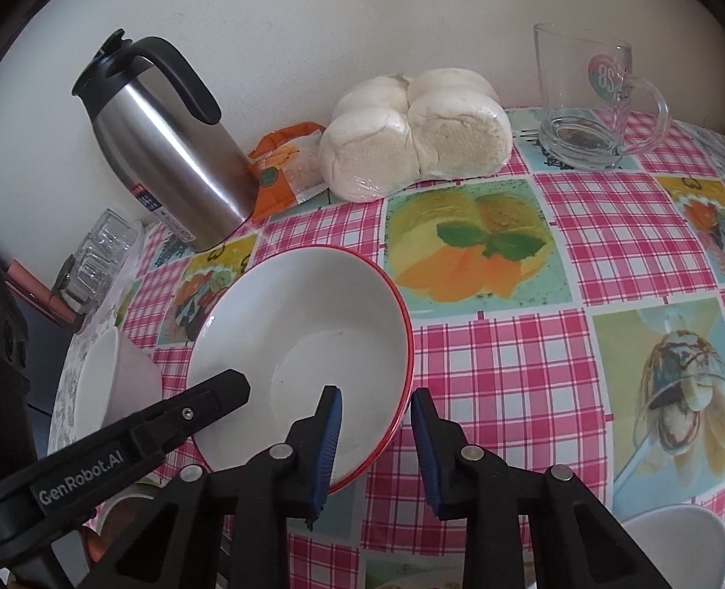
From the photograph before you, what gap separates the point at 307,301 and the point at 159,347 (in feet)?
0.687

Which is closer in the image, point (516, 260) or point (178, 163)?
point (516, 260)

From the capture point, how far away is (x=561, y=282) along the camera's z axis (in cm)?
14.5

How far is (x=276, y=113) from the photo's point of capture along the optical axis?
33.4cm

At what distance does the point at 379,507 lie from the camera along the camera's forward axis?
12.2 centimetres

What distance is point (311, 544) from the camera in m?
0.119

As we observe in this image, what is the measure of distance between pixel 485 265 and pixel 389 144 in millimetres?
105

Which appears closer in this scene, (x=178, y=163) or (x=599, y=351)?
(x=599, y=351)

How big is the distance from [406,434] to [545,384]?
75mm

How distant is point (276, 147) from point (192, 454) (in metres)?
0.310

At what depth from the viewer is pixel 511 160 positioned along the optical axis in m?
0.213

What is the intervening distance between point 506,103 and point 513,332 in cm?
30.7

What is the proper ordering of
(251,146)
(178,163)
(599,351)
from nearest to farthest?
(599,351) < (178,163) < (251,146)

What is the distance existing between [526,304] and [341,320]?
10.4 cm

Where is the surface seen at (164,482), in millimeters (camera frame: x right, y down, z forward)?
(-166, 150, 172)

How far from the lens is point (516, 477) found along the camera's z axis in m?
0.061

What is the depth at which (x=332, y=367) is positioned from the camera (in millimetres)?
166

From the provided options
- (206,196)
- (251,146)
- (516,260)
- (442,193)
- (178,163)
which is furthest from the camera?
(251,146)

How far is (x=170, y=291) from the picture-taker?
0.992ft

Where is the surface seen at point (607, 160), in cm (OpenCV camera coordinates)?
(19.9, -11.6, 16.8)

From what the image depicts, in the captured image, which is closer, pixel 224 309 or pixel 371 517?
pixel 371 517

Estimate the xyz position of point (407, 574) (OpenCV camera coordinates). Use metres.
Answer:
(0.020, 0.133, 0.096)

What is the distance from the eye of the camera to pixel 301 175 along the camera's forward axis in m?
0.253
